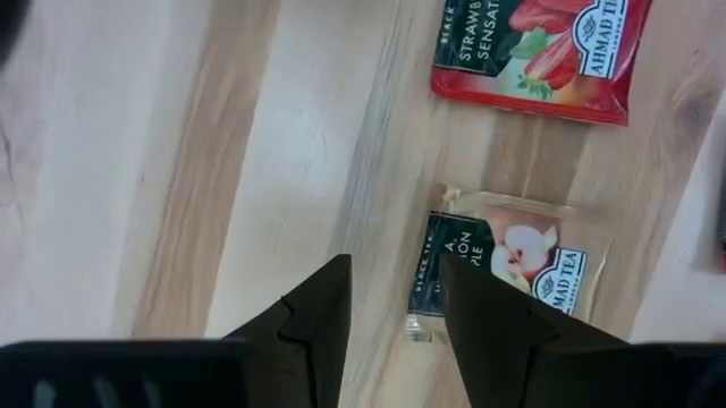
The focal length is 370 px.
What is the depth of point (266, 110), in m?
0.150
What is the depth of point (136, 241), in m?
0.159
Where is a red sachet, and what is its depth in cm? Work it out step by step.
Position in the image: (535, 56)
Endpoints: (441, 32), (633, 63)
Apparent size = √((633 − 441)² + (63 − 32)²) = 194 px
Actual size ≈ 7.1 cm
Depth = focal length × actual size / apparent size = 370 × 7.1 / 194 = 13.5 cm
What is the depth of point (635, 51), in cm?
13.4
